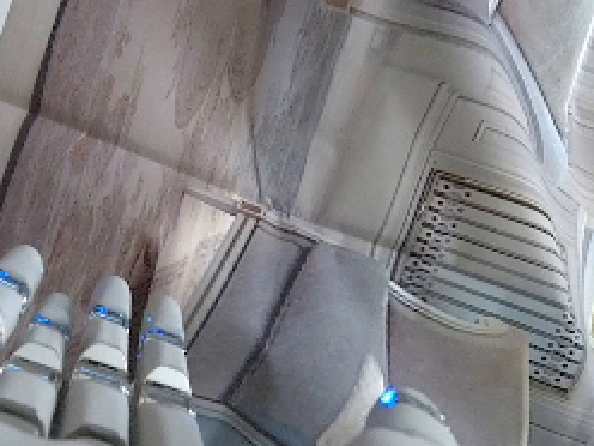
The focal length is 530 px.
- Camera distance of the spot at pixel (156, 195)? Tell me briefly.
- Maybe 45.0 cm.
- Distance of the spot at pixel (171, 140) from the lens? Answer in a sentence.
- I'd say 47.4 cm.
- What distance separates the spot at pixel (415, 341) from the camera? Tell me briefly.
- Roughly 52.3 cm.
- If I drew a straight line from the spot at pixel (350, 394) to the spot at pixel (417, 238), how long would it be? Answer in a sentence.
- I get 14.5 cm.
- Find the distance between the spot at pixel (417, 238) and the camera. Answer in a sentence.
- The camera is 52.5 cm from the spot at pixel (417, 238).
